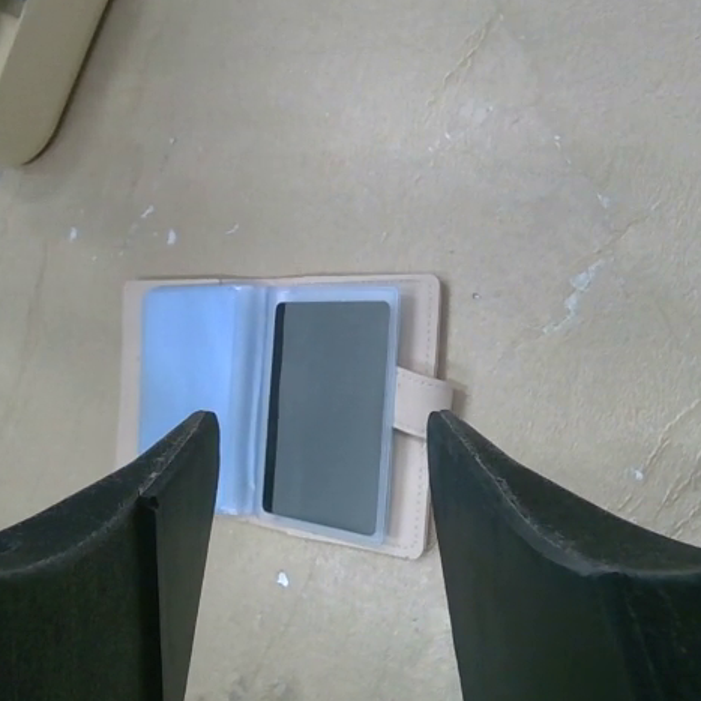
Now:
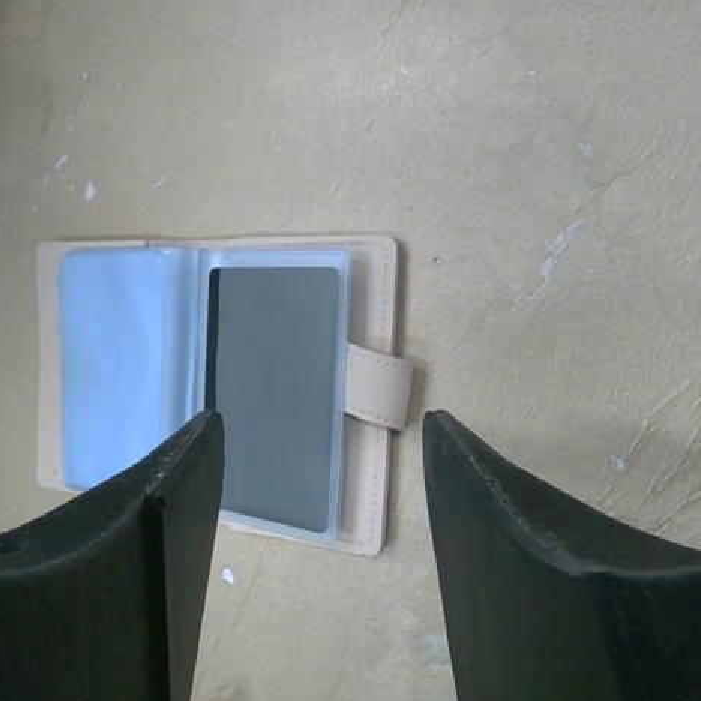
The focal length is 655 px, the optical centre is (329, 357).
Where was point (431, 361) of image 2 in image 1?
[469, 383]
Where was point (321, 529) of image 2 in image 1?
[370, 532]
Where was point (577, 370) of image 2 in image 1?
[598, 391]
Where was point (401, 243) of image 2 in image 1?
[444, 281]
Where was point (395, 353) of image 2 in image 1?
[438, 376]
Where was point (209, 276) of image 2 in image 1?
[275, 310]
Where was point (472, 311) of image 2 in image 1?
[505, 340]
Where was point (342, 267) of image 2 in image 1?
[393, 301]
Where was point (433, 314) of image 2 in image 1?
[471, 343]
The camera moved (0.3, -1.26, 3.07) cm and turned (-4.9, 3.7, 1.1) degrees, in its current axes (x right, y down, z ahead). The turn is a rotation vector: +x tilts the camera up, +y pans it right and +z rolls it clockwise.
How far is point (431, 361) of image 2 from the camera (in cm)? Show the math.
Match in image 1: (469, 383)
Lens distortion: small
With the camera's turn undone = (469, 383) rotated by (4.9, -3.7, -1.1) degrees = (425, 325)
Parallax in y = 325 − 361 = -36 px
Pixels from centre = 325 − 357 = -32 px
Depth = (focal length × move down − pixels from centre × move ahead) / parallax = (655 × (-1.26) − (-32) × 3.07) / (-36) = (-825.3 − (-98.24)) / (-36) = -727.06 / (-36) = 20.2 cm
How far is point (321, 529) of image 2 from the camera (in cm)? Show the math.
Match in image 1: (370, 532)
Lens distortion: small
With the camera's turn undone = (370, 532) rotated by (4.9, -3.7, -1.1) degrees = (330, 472)
Parallax in y = 472 − 529 = -57 px
Pixels from centre = 472 − 357 = 115 px
Depth = (focal length × move down − pixels from centre × move ahead) / parallax = (655 × (-1.26) − 115 × 3.07) / (-57) = (-825.3 − 353.05) / (-57) = -1178.35 / (-57) = 20.7 cm
